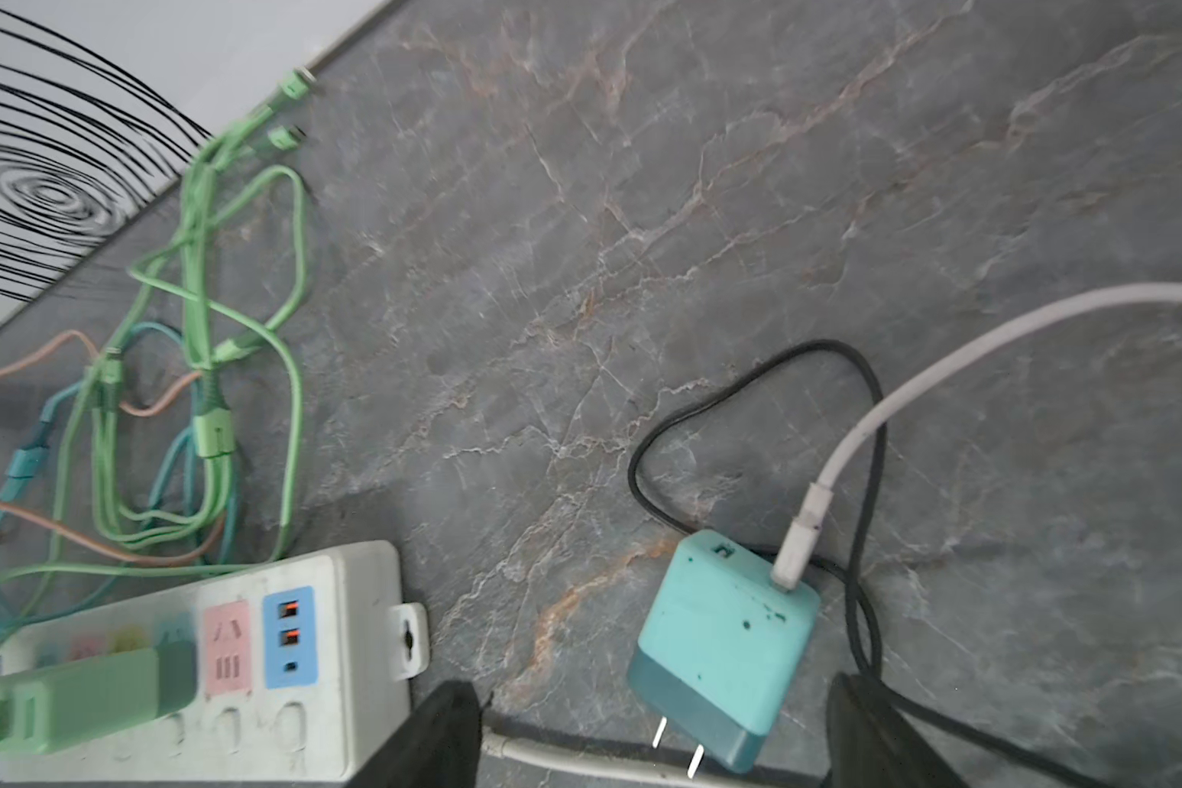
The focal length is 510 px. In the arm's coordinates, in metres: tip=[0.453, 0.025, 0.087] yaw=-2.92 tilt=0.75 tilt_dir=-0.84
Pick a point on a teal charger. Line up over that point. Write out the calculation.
Teal charger: at (726, 630)
Spot straight below the gripper: (717, 640)
Gap right in the image: about 0.002 m
Gap up in the image: about 0.003 m
Image right, in the arm's axes = (cos(yaw), sin(yaw)) = (cos(-2.92), sin(-2.92)) = (-0.976, -0.220)
Image up, in the arm's axes = (-sin(yaw), cos(yaw)) = (0.220, -0.976)
Move = gap right * image right + gap up * image up = 0.002 * (-0.976, -0.220) + 0.003 * (0.220, -0.976) = (-0.001, -0.003) m
New position = tip + move = (0.453, 0.025) + (-0.001, -0.003) = (0.452, 0.022) m
Distance to move = sqrt((-0.001)^2 + (-0.003)^2) = 0.003 m
Lined up before the move (within 0.02 m)? 0.003 < 0.02, so yes
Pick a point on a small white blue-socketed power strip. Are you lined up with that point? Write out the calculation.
Small white blue-socketed power strip: at (308, 633)
Spot straight below the gripper: (717, 640)
Gap right in the image: about -0.166 m
Gap up in the image: about -0.013 m
Image right, in the arm's axes = (cos(yaw), sin(yaw)) = (cos(-2.92), sin(-2.92)) = (-0.976, -0.220)
Image up, in the arm's axes = (-sin(yaw), cos(yaw)) = (0.220, -0.976)
Move = gap right * image right + gap up * image up = -0.166 * (-0.976, -0.220) + (-0.013) * (0.220, -0.976) = (0.159, 0.049) m
New position = tip + move = (0.453, 0.025) + (0.159, 0.049) = (0.612, 0.074) m
Distance to move = sqrt(0.159^2 + 0.049^2) = 0.166 m
Lined up (within 0.02 m)? 0.166 >= 0.02, so no
